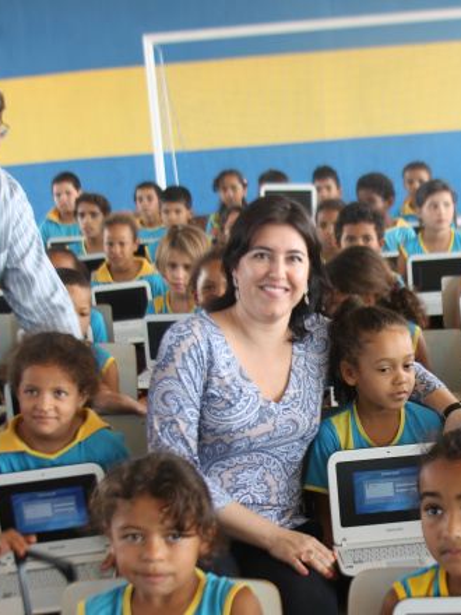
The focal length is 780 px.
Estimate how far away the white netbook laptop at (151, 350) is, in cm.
350.2
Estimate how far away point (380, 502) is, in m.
2.027
